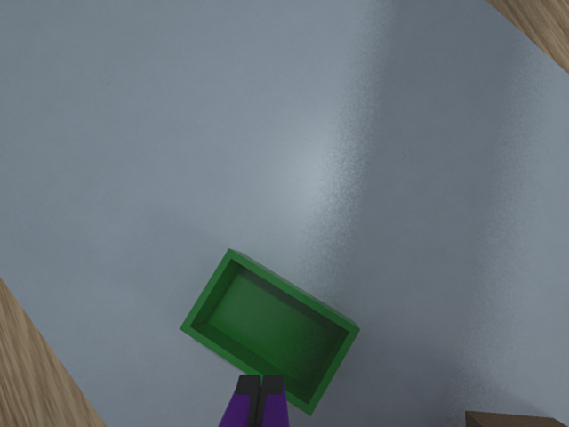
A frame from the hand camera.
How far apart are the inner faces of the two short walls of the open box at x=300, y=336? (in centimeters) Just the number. 6.6
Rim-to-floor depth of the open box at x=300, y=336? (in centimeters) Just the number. 2.8
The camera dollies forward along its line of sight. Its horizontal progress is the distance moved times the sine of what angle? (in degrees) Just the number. 10
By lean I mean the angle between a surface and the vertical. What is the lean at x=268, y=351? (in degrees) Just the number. 90
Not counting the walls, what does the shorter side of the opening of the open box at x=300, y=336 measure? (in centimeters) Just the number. 3.8
